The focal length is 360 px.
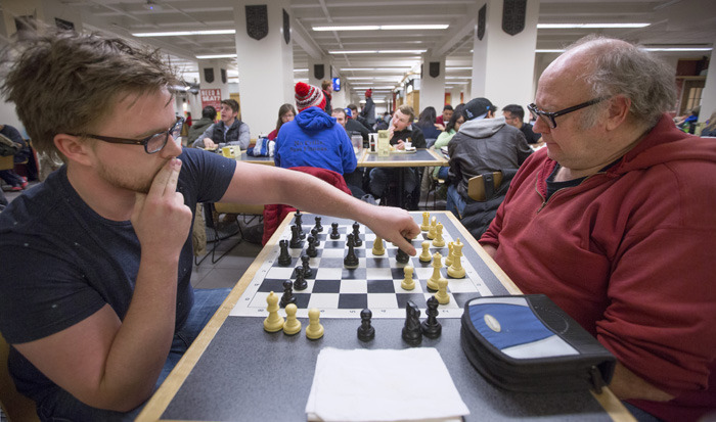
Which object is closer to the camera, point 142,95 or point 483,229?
point 142,95

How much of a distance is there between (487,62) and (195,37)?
29.2 ft

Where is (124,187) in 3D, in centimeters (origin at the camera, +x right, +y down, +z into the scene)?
(-63, -6, 97)

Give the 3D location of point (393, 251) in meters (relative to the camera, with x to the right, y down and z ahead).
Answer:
(0.14, 0.16, 1.41)

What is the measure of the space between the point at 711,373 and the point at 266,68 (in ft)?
24.3

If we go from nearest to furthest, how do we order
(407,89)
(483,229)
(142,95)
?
(142,95), (483,229), (407,89)

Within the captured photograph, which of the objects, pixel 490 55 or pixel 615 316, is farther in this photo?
pixel 490 55

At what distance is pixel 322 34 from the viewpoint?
33.8 ft

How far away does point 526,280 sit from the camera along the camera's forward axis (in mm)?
1295

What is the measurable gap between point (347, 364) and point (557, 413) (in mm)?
403

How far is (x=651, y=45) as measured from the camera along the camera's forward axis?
443 inches

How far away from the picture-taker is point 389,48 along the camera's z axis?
12.3m

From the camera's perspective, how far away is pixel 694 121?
25.7 feet

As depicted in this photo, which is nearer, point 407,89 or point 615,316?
point 615,316

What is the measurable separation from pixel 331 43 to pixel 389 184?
8589mm

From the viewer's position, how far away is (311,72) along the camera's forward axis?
1271 centimetres

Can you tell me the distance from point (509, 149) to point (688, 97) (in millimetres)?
15786

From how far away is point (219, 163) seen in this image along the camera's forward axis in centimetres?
140

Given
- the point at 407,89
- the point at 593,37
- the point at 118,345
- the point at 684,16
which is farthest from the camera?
the point at 407,89

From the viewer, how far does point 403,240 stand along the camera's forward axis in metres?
1.30

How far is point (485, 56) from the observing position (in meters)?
6.68

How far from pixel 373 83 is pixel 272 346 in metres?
24.7

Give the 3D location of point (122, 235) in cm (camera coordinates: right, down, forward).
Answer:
(-66, 7, 101)
